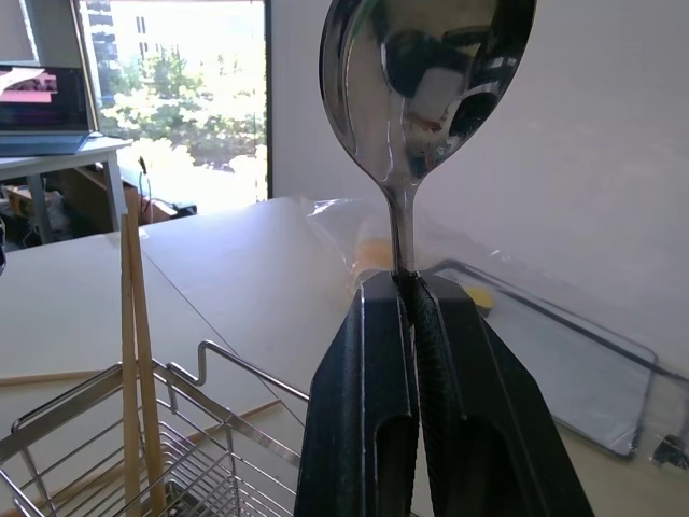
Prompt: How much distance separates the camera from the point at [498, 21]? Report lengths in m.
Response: Approximately 0.098 meters.

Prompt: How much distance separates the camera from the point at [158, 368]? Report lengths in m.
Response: Approximately 0.241 meters.

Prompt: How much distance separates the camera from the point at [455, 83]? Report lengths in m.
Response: Approximately 0.101 meters.

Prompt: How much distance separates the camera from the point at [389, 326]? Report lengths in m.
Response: Approximately 0.072 meters.

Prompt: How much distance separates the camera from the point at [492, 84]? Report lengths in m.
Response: Approximately 0.103 meters.

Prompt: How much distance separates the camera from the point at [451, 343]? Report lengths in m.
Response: Approximately 0.068 meters.

